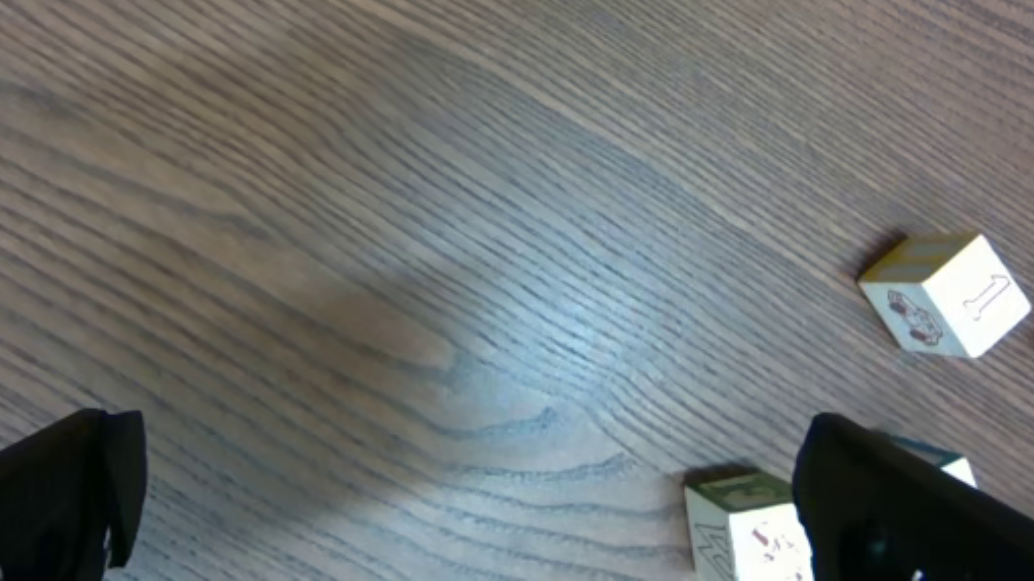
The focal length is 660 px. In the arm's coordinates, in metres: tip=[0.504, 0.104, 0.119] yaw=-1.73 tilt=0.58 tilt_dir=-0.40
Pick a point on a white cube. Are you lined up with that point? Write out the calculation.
White cube: at (941, 287)
Going straight down, the gripper lands at: (386, 360)
Error right in the picture ≈ 0.176 m
Error up in the picture ≈ 0.024 m
Picture right, in the arm's axes = (cos(yaw), sin(yaw)) = (cos(-1.73), sin(-1.73)) = (-0.159, -0.987)
Picture up, in the arm's axes = (-sin(yaw), cos(yaw)) = (0.987, -0.159)
Move = error right × picture right + error up × picture up = 0.176 × (-0.159, -0.987) + 0.024 × (0.987, -0.159) = (-0.004, -0.178) m
Target = tip + move = (0.504, 0.104) + (-0.004, -0.178) = (0.500, -0.074) m
Distance to move = √((-0.004)² + (-0.178)²) = 0.178 m
Lined up (within 0.02 m)? 0.178 ≥ 0.02, so no
